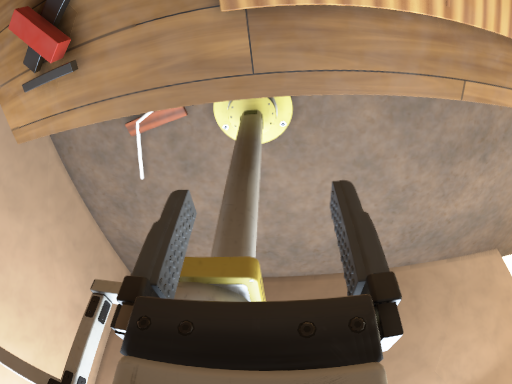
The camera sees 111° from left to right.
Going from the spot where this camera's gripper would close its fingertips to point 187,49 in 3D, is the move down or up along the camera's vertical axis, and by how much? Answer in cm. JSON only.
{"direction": "up", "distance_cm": 21.4}

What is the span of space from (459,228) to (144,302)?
7.556 ft

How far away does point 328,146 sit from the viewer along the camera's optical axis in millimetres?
1306

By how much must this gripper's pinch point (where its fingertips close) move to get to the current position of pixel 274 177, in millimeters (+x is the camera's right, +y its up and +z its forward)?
(99, 82, 1316)

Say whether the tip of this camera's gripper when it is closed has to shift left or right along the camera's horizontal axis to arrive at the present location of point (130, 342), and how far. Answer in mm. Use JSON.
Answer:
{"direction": "left", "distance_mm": 36}

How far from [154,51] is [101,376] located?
2169 millimetres

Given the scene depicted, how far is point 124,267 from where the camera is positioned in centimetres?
210.2

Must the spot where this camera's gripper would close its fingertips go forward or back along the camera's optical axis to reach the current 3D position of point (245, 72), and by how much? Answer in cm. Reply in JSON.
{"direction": "forward", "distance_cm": 23.6}

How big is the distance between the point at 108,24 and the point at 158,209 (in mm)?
1445

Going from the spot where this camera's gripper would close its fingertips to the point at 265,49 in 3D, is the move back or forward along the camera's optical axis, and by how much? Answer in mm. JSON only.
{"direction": "forward", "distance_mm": 213}

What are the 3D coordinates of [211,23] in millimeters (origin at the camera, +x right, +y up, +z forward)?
(-63, 239, 320)

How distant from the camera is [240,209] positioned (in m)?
0.610

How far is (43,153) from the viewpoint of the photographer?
1.253 meters

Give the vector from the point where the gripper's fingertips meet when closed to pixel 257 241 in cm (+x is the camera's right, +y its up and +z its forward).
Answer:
(0.8, -33.5, 166.1)

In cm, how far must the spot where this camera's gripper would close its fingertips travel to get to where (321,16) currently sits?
31.6

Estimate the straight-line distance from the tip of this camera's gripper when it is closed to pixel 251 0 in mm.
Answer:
282

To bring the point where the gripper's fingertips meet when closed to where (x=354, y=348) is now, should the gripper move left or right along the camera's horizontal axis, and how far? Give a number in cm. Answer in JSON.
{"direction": "right", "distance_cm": 2.1}

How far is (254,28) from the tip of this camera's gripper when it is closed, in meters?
0.302

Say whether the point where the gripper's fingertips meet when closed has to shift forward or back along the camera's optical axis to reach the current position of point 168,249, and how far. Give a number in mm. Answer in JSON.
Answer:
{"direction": "back", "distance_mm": 31}

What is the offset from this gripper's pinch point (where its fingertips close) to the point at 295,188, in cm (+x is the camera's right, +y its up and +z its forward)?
(22.1, 2.3, 135.7)
